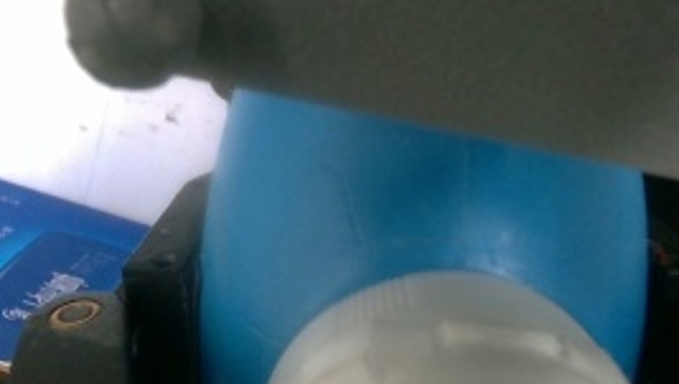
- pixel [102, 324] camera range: 69 mm
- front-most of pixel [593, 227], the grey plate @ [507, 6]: the grey plate @ [507, 6]
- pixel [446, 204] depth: 65 mm
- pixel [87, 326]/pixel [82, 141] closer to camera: pixel [87, 326]
